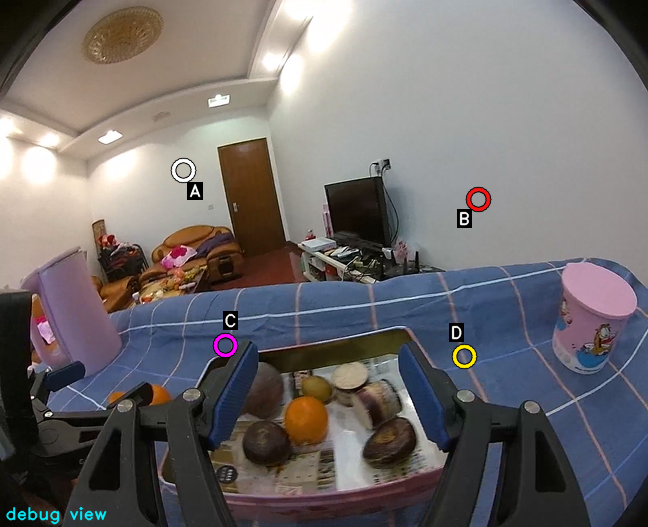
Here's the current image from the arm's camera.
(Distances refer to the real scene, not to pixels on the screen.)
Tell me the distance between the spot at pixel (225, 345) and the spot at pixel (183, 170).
14.4 feet
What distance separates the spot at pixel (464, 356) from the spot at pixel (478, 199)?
3.3 feet
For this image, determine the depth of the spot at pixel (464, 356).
0.7 feet
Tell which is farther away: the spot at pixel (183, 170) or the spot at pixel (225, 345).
the spot at pixel (183, 170)
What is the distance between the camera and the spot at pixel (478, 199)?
3.1 feet
